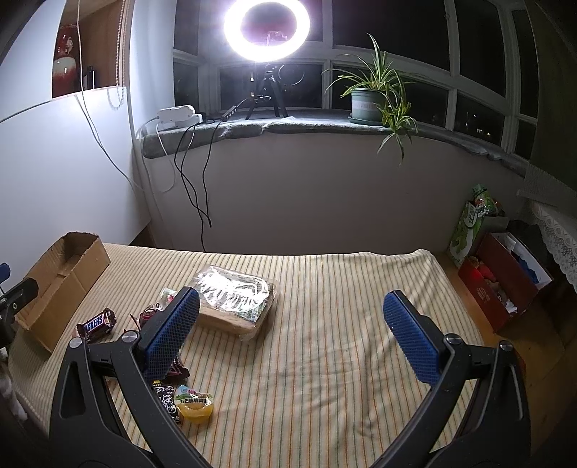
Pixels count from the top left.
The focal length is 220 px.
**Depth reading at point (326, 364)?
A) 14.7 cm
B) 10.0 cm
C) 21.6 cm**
C)

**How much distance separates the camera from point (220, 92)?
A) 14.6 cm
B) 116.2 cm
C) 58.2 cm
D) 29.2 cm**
B)

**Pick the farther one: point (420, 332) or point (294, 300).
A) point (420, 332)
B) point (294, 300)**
B)

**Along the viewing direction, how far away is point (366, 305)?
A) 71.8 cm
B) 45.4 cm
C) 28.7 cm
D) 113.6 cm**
C)

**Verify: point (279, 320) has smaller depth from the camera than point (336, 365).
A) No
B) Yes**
A)

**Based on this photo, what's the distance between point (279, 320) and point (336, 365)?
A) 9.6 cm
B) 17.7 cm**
A)

